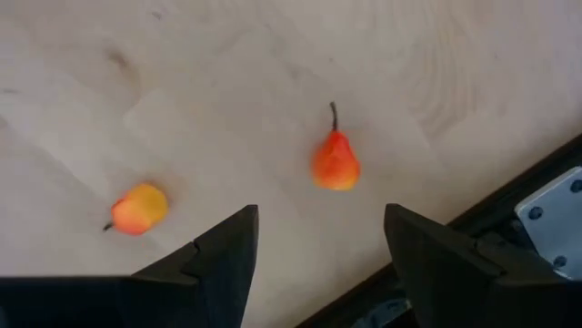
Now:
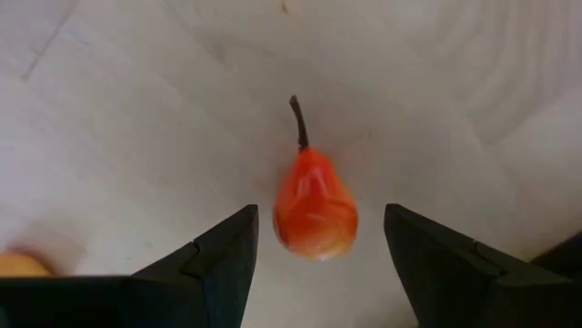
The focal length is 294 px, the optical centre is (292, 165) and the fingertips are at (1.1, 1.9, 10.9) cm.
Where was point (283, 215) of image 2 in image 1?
[319, 162]
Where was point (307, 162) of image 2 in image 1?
[337, 136]
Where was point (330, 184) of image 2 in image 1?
[348, 147]
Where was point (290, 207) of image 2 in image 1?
[324, 160]
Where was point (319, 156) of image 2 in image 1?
[342, 134]
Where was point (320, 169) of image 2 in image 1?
[343, 140]
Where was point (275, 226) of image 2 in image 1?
[313, 169]
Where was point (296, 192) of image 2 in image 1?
[330, 151]
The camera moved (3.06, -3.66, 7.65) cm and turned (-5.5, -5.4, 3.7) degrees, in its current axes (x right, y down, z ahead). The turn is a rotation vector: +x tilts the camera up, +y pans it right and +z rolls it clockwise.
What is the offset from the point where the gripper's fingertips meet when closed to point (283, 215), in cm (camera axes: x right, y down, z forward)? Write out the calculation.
In image 1: (319, 162)
Lens distortion: small
Without the rotation = (319, 162) rotated by (5.5, 5.4, -3.7) degrees = (346, 131)
Shift in y = 131 - 215 = -84 px
Pixels from centre = 131 - 165 = -34 px
Depth = (focal length · move down - pixels from centre · move ahead) / shift = (294 · (-3.66) - (-34) · 7.65) / (-84) = (-1076.04 - (-260.1)) / (-84) = -815.94 / (-84) = 9.7 cm
Right of the camera = (x - centre x) · depth / focal length = (283 - 292) · 9.7 / 294 = -0.3 cm
Down from the camera = (y - centre y) · depth / focal length = (215 - 165) · 9.7 / 294 = 1.6 cm
Offset = (right, down, depth) - fingertips = (-0.3, 1.6, 9.7) - (1.1, 1.9, 10.9) = (-1.4, -0.3, -1.2) cm
Between the fingers? yes
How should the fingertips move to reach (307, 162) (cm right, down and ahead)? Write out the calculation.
In image 1: (337, 136)
Lens distortion: small
Without the rotation = (337, 136) rotated by (5.5, 5.4, -3.7) degrees = (364, 102)
Shift in y = 102 - 162 = -60 px
Pixels from centre = 102 - 165 = -63 px
Depth = (focal length · move down - pixels from centre · move ahead) / shift = (294 · (-3.66) - (-63) · 7.65) / (-60) = (-1076.04 - (-481.95)) / (-60) = -594.09 / (-60) = 9.9 cm
Right of the camera = (x - centre x) · depth / focal length = (307 - 292) · 9.9 / 294 = 0.5 cm
Down from the camera = (y - centre y) · depth / focal length = (162 - 165) · 9.9 / 294 = -0.1 cm
Offset = (right, down, depth) - fingertips = (0.5, -0.1, 9.9) - (1.1, 1.9, 10.9) = (-0.6, -2.0, -1.0) cm
Between the fingers? no
